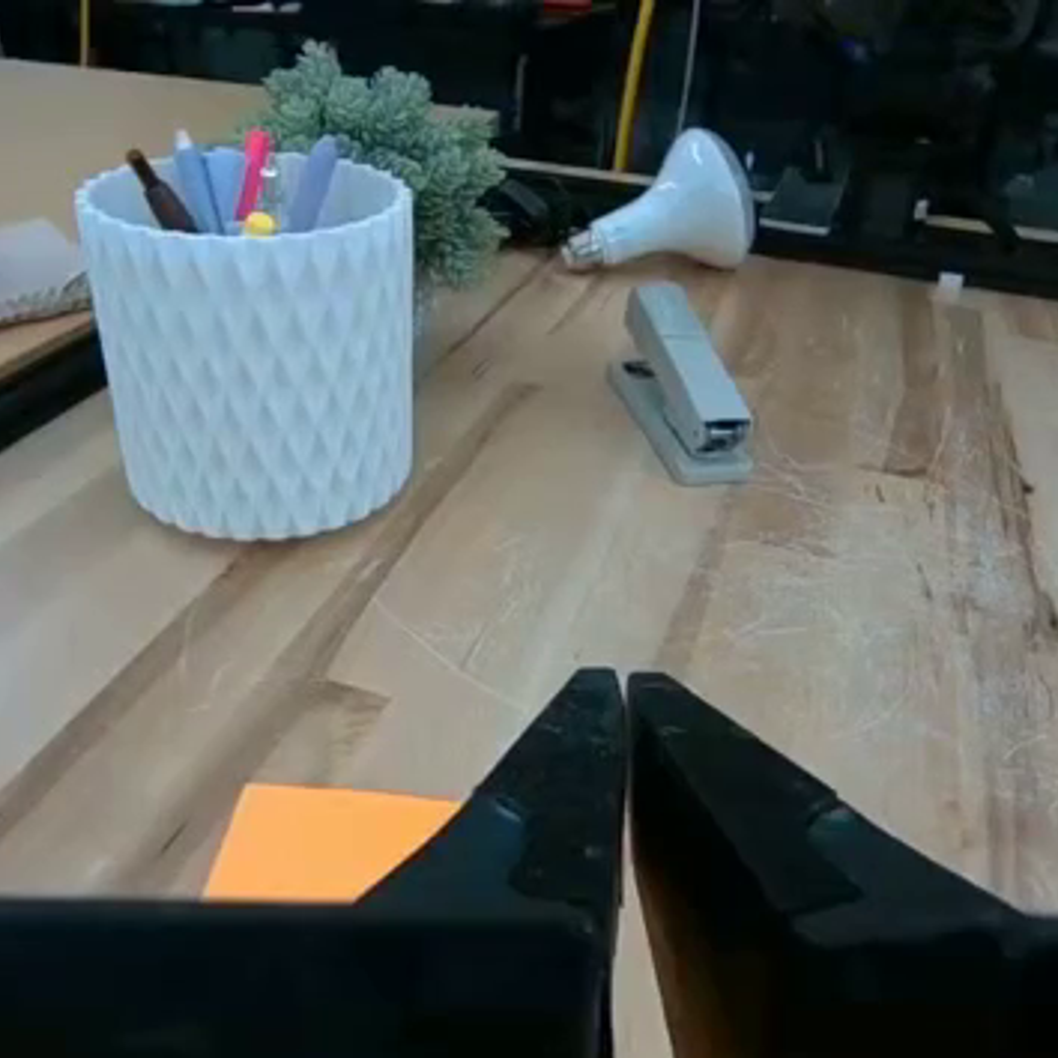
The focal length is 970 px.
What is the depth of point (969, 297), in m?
0.650
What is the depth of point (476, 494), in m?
0.415
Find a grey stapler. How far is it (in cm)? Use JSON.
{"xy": [670, 384], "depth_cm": 44.5}
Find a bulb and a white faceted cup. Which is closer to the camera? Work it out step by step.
Bulb: pixel (691, 219), depth ≈ 63.6 cm
White faceted cup: pixel (252, 327), depth ≈ 31.8 cm
Compare the depths: 31.8 < 63.6
Answer: white faceted cup
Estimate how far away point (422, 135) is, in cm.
43.8
